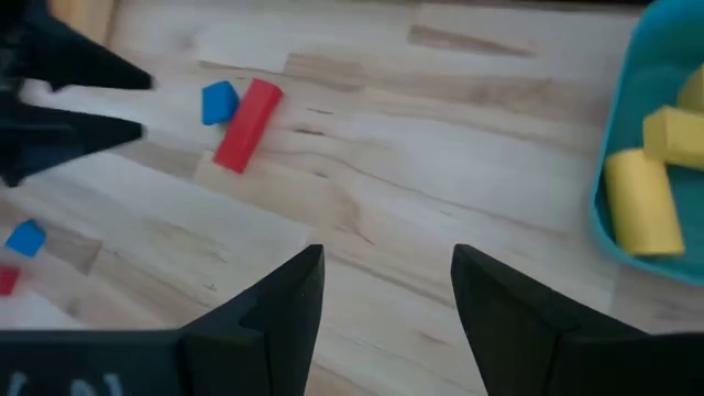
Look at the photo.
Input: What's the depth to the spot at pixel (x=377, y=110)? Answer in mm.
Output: 306 mm
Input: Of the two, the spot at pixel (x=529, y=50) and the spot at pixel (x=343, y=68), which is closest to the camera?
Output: The spot at pixel (x=529, y=50)
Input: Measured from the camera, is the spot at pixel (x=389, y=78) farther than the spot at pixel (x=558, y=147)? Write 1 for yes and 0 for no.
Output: 1
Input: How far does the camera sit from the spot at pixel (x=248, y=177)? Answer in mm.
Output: 336 mm
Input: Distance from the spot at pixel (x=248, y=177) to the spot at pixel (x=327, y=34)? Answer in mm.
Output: 158 mm
